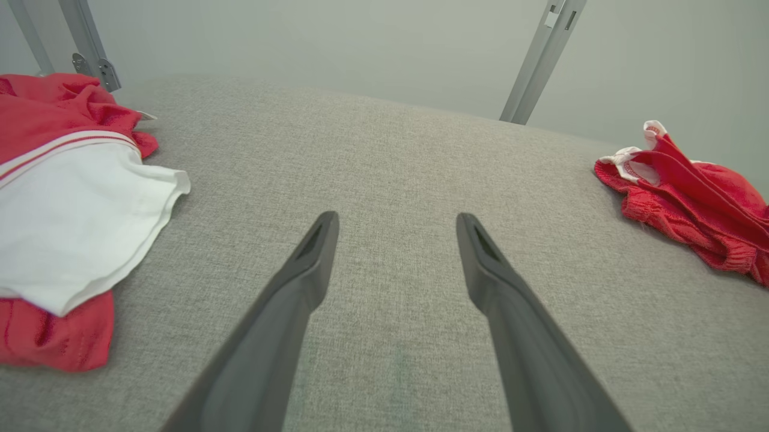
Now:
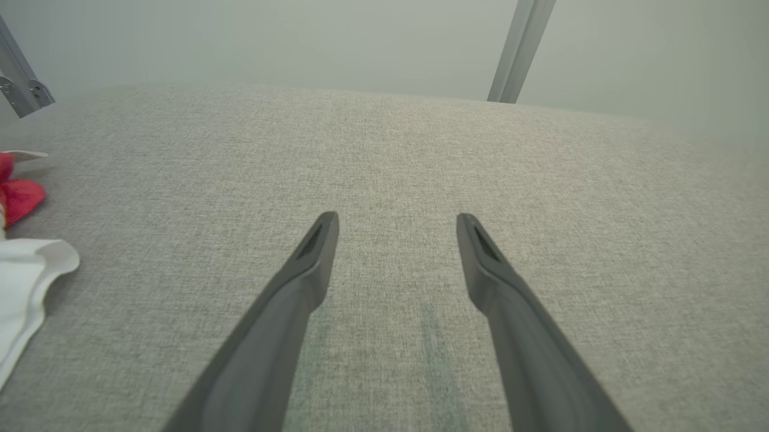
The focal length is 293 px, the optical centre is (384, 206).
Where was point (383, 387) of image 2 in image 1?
[387, 285]
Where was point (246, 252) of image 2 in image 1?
[302, 200]
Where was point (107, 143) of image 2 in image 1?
[196, 117]
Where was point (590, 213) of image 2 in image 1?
[553, 207]
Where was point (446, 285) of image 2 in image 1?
[435, 237]
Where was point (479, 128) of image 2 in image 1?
[480, 138]
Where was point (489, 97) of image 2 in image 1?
[501, 117]
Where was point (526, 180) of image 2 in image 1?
[509, 180]
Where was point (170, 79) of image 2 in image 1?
[222, 71]
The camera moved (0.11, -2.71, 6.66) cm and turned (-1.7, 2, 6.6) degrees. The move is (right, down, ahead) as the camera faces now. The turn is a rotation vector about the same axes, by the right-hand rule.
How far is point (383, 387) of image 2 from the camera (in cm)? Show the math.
In image 1: (387, 285)
Lens distortion: small
Corrected for the turn = (387, 285) rotated by (1.7, -2, -6.6) degrees = (385, 275)
Parallax in y = 275 − 387 = -112 px
Pixels from centre = 275 − 206 = 69 px
Depth = (focal length × move down − pixels from centre × move ahead) ÷ parallax = (293 × (-2.71) − 69 × 6.66) ÷ (-112) = (-794.03 − 459.54) ÷ (-112) = -1253.57 ÷ (-112) = 11.2 cm
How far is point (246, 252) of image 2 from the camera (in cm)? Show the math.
In image 1: (302, 200)
Lens distortion: small
Corrected for the turn = (302, 200) rotated by (1.7, -2, -6.6) degrees = (290, 201)
Parallax in y = 201 − 252 = -51 px
Pixels from centre = 201 − 206 = -5 px
Depth = (focal length × move down − pixels from centre × move ahead) ÷ parallax = (293 × (-2.71) − (-5) × 6.66) ÷ (-51) = (-794.03 − (-33.3)) ÷ (-51) = -760.73 ÷ (-51) = 14.9 cm
